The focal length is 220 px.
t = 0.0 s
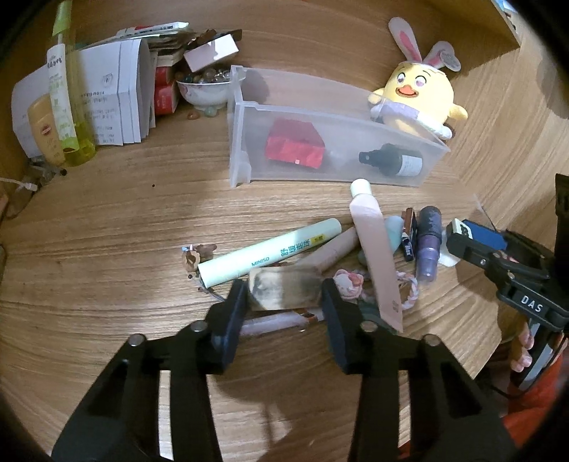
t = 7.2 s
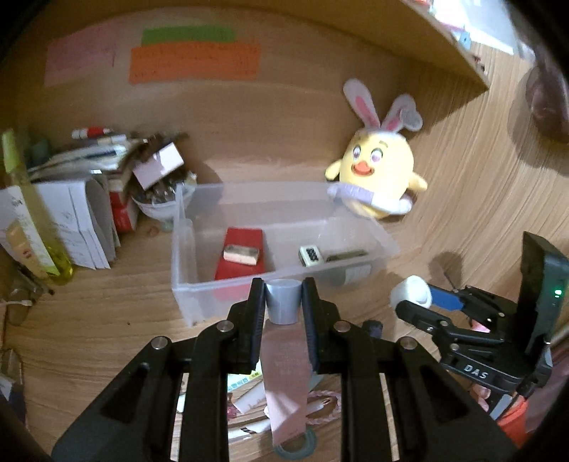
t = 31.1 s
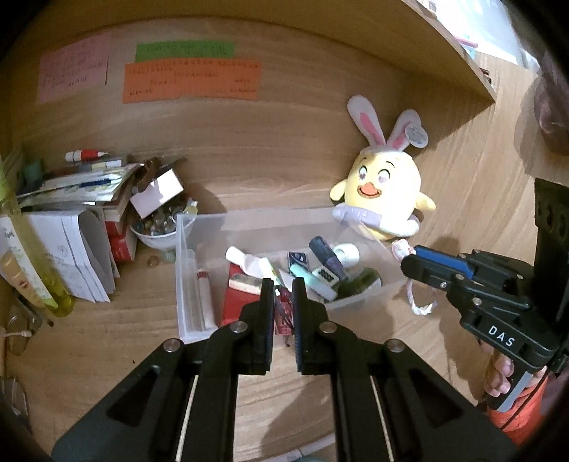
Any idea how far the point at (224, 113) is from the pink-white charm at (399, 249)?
0.297 metres

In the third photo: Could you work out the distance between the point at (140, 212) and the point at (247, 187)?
0.194 metres

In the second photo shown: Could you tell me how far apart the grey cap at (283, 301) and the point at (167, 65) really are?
0.351 metres

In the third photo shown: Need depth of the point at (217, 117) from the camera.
0.291 metres

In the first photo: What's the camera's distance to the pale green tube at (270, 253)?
0.138 metres

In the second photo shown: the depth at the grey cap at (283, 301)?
0.110 metres

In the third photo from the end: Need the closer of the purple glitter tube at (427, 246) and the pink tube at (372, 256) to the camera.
the pink tube

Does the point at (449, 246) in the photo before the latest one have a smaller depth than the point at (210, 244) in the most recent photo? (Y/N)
N

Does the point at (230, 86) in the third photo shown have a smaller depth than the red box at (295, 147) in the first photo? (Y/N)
N

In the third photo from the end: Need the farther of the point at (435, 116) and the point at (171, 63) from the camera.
the point at (435, 116)

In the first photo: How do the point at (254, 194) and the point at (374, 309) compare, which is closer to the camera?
the point at (374, 309)

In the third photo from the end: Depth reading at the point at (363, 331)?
0.071 metres

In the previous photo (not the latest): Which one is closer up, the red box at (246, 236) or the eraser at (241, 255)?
the eraser

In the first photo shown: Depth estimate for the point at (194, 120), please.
0.258 metres

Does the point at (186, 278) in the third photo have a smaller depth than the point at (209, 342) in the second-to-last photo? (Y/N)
N

